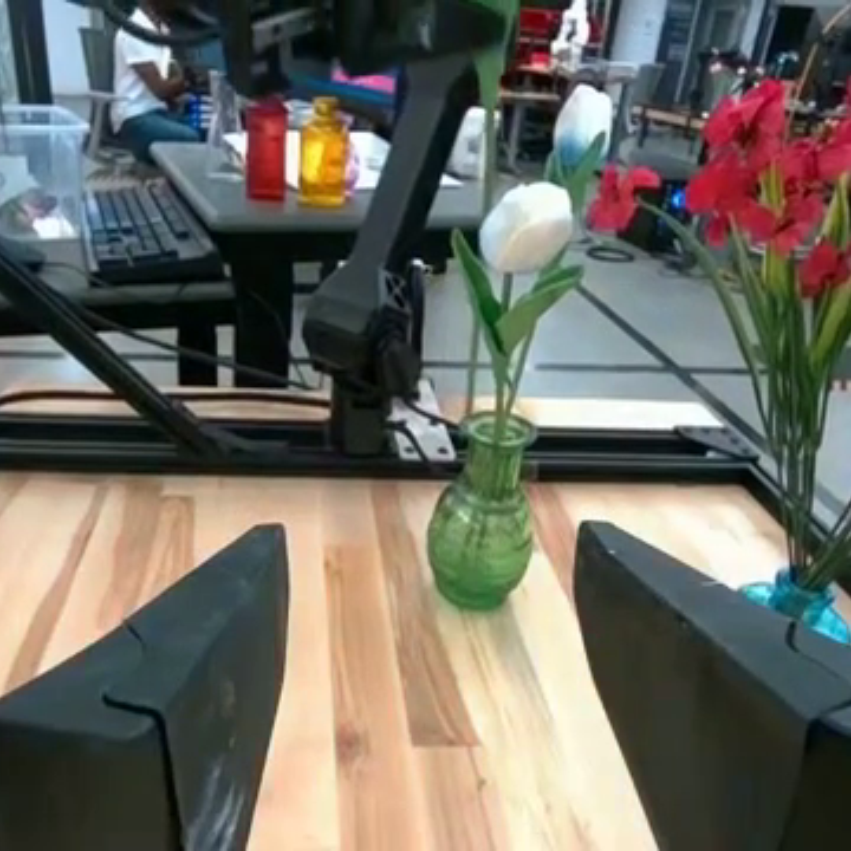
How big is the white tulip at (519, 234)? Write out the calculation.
Actual size ~ 4.5 cm
Edge pixels: (489, 265), (563, 191)
Size in the image = sqrt((563 - 489)**2 + (265 - 191)**2) = 105 px
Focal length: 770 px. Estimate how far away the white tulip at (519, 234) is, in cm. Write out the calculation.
Distance from the camera = focal length * actual size / size in the image = 770 * 4.5 / 105 = 33.0 cm
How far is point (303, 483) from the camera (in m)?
0.68
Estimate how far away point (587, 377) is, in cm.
310.9
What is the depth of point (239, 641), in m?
0.08
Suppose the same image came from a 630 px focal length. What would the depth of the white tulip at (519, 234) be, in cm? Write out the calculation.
Distance from the camera = focal length * actual size / size in the image = 630 * 4.5 / 105 = 27.0 cm
